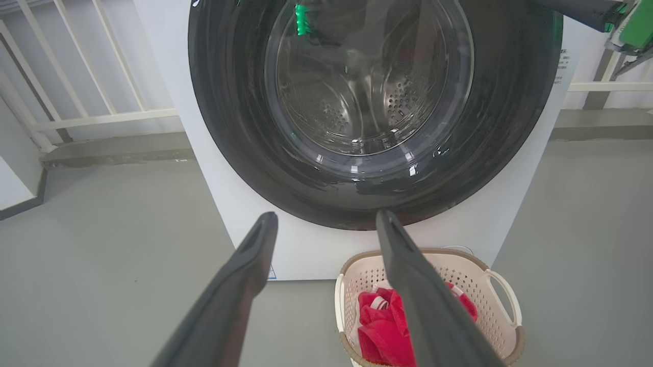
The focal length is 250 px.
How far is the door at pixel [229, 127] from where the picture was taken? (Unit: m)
Roughly 0.384 meters.

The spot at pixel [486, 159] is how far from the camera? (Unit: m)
0.386 meters or so.

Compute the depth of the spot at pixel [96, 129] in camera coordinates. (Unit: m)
Approximately 1.469 meters.

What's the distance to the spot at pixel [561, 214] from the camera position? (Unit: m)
It's roughly 0.804 meters from the lens.

